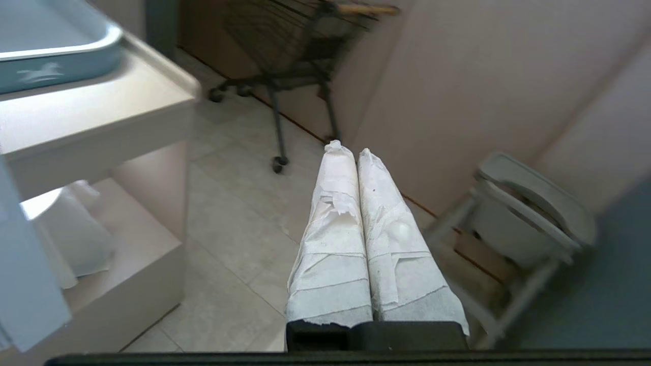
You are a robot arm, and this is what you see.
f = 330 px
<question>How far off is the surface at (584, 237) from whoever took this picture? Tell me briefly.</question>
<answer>Maybe 112cm.</answer>
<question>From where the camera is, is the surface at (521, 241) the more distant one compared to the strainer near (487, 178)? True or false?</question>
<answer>I don't see any strainer in this image.</answer>
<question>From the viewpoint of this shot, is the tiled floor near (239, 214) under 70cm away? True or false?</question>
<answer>False</answer>
